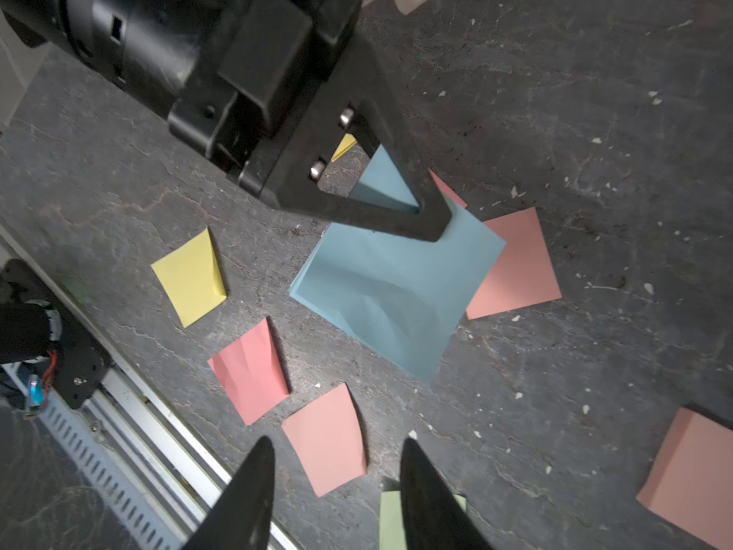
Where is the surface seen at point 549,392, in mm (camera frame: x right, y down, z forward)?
(155, 94, 278)

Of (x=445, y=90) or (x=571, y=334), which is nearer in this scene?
(x=571, y=334)

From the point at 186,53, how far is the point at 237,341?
0.261m

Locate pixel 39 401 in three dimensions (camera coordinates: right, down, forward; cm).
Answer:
(-37.6, 13.5, 32.1)

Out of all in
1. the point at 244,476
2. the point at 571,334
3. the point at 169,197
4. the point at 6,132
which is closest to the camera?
the point at 244,476

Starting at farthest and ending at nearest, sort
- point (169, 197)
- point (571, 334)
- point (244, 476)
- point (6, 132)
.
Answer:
point (6, 132), point (169, 197), point (571, 334), point (244, 476)

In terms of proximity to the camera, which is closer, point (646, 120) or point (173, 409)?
point (646, 120)

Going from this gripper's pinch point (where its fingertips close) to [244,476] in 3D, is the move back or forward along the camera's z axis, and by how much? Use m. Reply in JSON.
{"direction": "back", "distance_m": 0.021}

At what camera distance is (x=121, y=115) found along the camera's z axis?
353 millimetres

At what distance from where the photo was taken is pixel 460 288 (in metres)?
0.154

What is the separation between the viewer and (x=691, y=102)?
0.280 m

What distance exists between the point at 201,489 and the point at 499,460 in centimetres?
29.7

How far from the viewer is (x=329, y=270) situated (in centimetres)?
13.7

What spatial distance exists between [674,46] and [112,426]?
2.115ft

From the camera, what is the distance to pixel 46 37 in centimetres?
9.9

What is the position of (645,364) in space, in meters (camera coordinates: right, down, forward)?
(0.225, 0.067, 0.272)

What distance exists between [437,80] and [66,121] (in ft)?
1.505

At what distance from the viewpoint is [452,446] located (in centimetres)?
28.4

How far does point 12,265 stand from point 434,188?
51.6cm

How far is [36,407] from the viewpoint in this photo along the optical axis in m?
0.329

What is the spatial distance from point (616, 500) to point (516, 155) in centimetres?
28.1

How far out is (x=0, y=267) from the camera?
13.92 inches

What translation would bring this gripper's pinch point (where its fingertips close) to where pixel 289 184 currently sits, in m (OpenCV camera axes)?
(-0.021, -0.082, 0.017)

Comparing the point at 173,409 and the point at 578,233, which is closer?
the point at 578,233

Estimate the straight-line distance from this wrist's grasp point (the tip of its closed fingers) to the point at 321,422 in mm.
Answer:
224

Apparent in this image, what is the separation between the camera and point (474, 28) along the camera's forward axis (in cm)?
30.6

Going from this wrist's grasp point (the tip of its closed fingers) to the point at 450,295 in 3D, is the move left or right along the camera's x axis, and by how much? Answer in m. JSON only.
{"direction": "right", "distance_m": 0.048}
